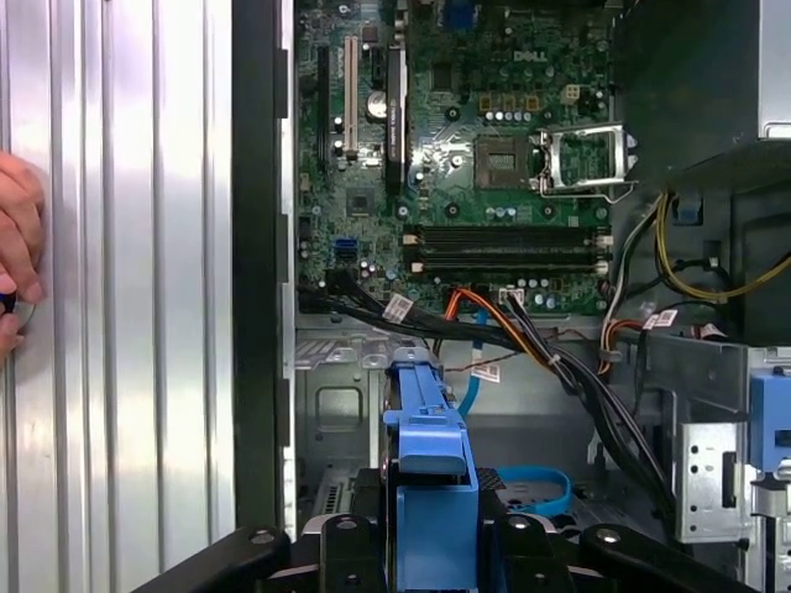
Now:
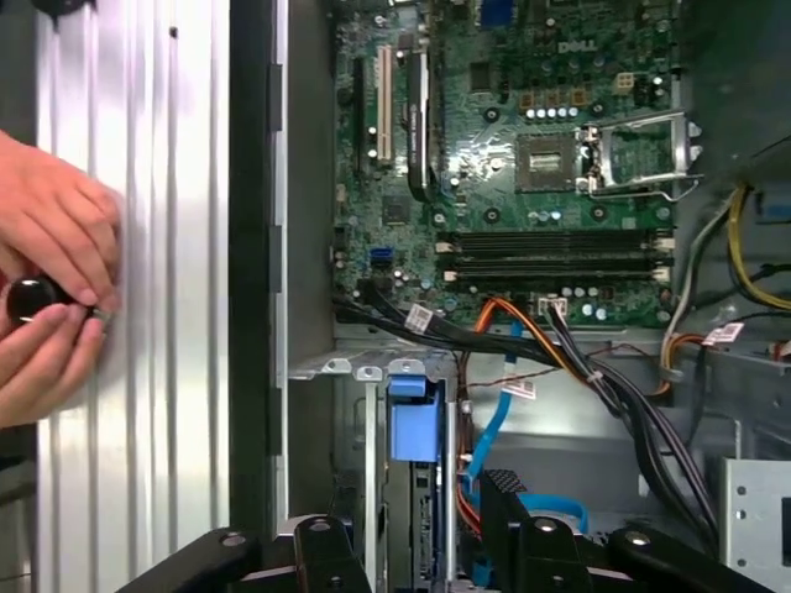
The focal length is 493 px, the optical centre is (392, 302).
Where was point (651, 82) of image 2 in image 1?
[594, 95]
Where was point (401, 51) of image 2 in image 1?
[366, 43]
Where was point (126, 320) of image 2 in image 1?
[53, 313]
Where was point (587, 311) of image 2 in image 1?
[539, 301]
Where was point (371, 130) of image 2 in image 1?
[336, 120]
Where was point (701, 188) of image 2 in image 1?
[633, 192]
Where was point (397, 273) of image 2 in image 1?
[363, 264]
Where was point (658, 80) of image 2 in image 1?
[599, 94]
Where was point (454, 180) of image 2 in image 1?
[418, 175]
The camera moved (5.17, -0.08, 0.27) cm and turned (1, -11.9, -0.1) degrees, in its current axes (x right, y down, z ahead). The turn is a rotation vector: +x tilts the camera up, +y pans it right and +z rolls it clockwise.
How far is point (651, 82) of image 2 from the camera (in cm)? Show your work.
In image 1: (594, 95)
Lens distortion: small
Corrected for the turn = (594, 95) rotated by (-1, 11.9, 0.1) degrees = (725, 82)
Shift in x = 725 - 651 = 74 px
Pixels from centre = 725 - 392 = 333 px
Depth = (focal length * move right - pixels from centre * move ahead) / shift = (493 * 5.17 - 333 * 0.27) / 74 = (2548.81 - 89.91) / 74 = 2458.9 / 74 = 33.2 cm
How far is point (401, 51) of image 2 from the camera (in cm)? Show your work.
In image 1: (366, 43)
Lens distortion: small
Corrected for the turn = (366, 43) rotated by (-1, 11.9, 0.1) degrees = (469, 51)
Shift in x = 469 - 401 = 68 px
Pixels from centre = 469 - 392 = 77 px
Depth = (focal length * move right - pixels from centre * move ahead) / shift = (493 * 5.17 - 77 * 0.27) / 68 = (2548.81 - 20.79) / 68 = 2528.02 / 68 = 37.2 cm
